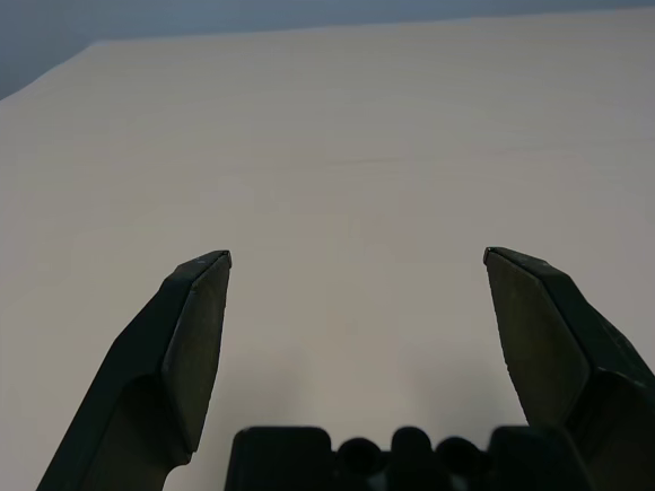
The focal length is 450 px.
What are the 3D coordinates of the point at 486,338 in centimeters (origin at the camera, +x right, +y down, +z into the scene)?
(7.1, 4.1, 19.8)

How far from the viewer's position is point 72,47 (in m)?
0.67

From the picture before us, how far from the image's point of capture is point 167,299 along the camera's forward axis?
0.09 m

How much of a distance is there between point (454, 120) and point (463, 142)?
0.137 ft

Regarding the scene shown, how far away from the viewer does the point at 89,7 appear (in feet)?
2.09

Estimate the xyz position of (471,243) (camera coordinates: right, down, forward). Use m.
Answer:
(0.083, -0.001, 0.258)

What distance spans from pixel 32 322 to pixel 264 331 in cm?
11.6

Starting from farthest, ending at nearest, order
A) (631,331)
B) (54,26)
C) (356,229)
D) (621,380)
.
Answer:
1. (54,26)
2. (356,229)
3. (631,331)
4. (621,380)

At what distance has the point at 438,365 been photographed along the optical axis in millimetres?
187

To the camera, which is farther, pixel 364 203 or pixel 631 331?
pixel 364 203

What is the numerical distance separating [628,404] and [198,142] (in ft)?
1.20

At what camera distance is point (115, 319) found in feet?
0.70

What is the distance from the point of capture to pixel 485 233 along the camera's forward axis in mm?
266

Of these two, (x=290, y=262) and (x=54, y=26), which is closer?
(x=290, y=262)

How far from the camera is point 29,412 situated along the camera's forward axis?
176 millimetres

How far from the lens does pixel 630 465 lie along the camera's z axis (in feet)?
0.23

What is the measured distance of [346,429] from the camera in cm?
16.3

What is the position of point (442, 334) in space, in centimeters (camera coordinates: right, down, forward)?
(5.2, 4.0, 20.0)

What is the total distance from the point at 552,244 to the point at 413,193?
0.09 m

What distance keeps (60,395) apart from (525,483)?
18.8 centimetres

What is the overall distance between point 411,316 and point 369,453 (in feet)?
0.50

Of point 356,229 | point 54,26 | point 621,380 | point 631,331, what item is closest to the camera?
point 621,380

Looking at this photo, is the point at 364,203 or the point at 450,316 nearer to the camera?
the point at 450,316
